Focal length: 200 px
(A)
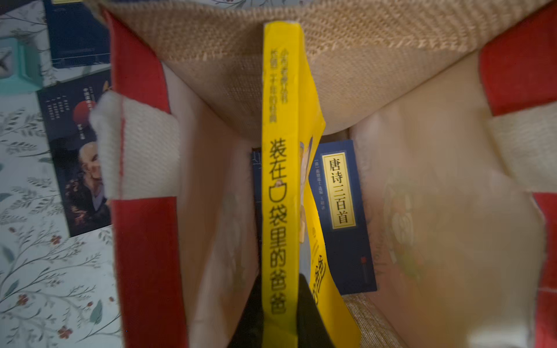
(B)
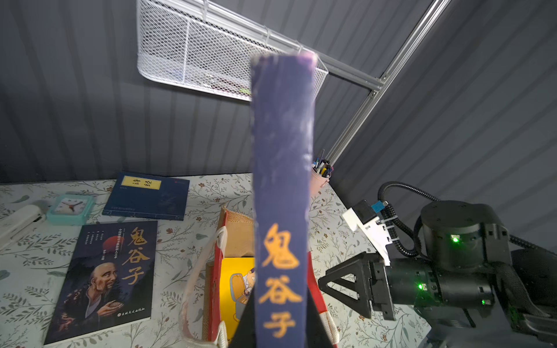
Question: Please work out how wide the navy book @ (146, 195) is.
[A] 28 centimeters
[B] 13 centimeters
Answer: [B] 13 centimeters

